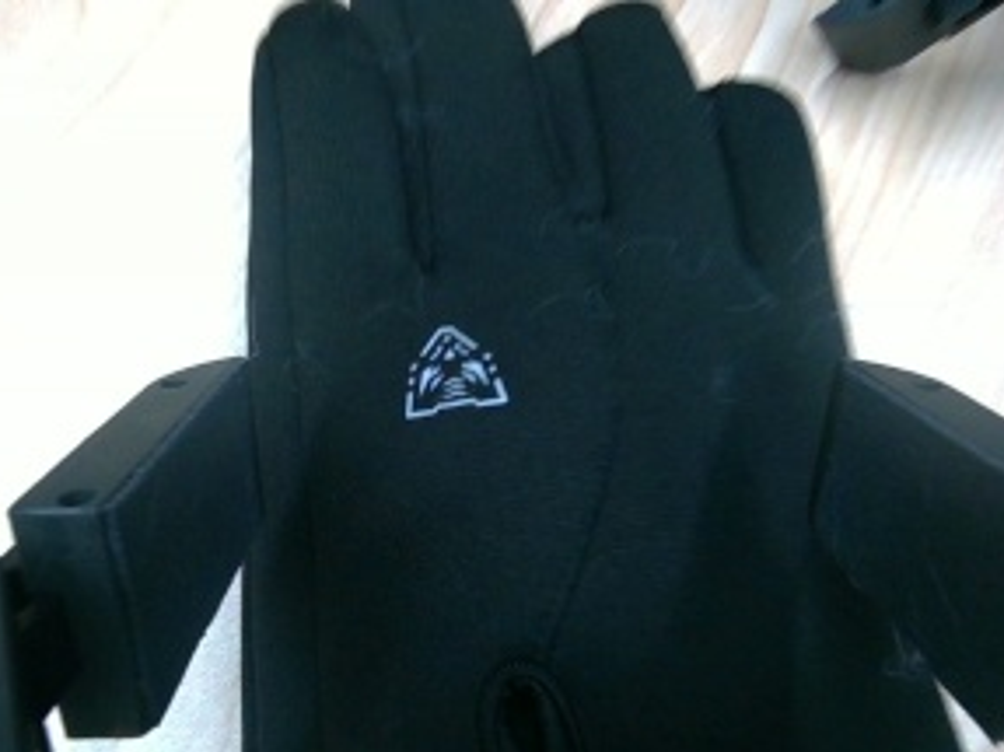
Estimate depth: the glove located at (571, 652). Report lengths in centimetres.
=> About 11.4 cm
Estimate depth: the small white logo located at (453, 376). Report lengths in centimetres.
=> About 13.6 cm
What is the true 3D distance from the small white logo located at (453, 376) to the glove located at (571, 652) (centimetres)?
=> About 5.2 cm
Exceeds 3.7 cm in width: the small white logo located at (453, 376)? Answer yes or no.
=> No
